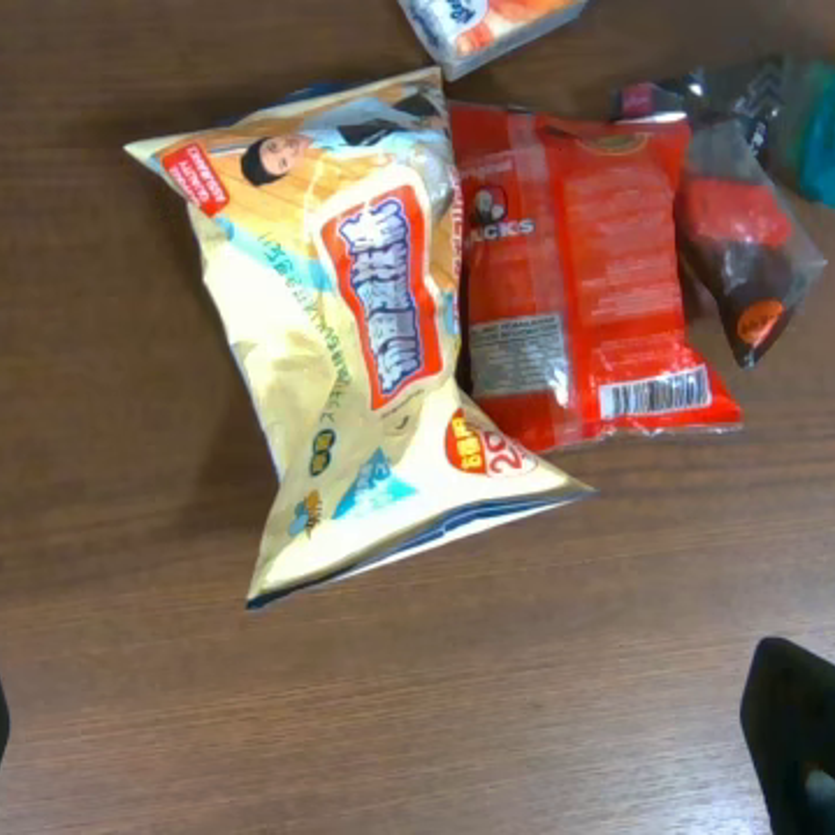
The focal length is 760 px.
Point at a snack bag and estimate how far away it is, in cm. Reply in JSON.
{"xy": [318, 186], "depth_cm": 28.4}
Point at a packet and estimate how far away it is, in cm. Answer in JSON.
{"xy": [752, 256], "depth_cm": 32.9}
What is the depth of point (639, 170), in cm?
30.5
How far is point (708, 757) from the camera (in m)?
0.336
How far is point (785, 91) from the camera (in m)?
0.368
